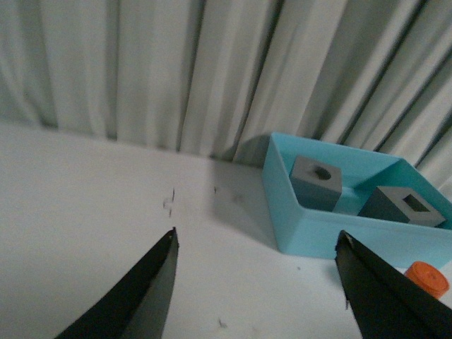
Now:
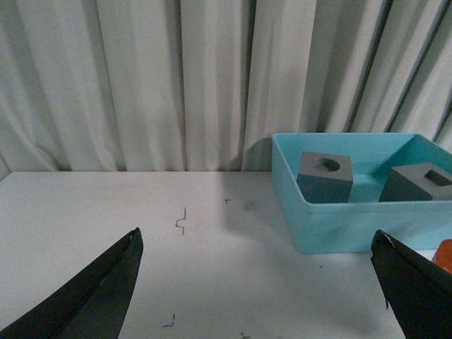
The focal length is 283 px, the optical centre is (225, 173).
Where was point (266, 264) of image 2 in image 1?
[248, 258]
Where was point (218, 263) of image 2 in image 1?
[202, 249]
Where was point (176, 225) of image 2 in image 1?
[164, 206]
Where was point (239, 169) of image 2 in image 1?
[231, 159]
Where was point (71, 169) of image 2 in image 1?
[58, 127]
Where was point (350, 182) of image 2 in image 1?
[338, 193]
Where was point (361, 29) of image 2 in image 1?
[377, 49]
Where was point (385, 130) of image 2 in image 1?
[375, 149]
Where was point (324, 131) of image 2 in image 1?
[320, 138]
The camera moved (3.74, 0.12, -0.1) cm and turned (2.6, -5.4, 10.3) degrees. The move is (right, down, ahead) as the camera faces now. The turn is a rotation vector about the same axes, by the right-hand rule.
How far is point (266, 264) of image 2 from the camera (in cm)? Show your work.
In image 1: (248, 258)
Lens distortion: small
Without the rotation = (248, 258) rotated by (-2.6, 5.4, -10.3) degrees = (292, 265)
Disparity in x = 292 - 266 = 26 px
Pixels from centre = 292 - 225 = 67 px
Depth = (focal length * move right - pixels from centre * move ahead) / disparity = (283 * 3.74 - 67 * (-0.1)) / 26 = (1058.42 - (-6.7)) / 26 = 1065.12 / 26 = 41.0 cm
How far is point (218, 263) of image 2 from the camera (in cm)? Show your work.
In image 1: (202, 249)
Lens distortion: small
Without the rotation = (202, 249) rotated by (-2.6, 5.4, -10.3) degrees = (244, 263)
Disparity in x = 244 - 218 = 26 px
Pixels from centre = 244 - 225 = 19 px
Depth = (focal length * move right - pixels from centre * move ahead) / disparity = (283 * 3.74 - 19 * (-0.1)) / 26 = (1058.42 - (-1.9)) / 26 = 1060.32 / 26 = 40.8 cm
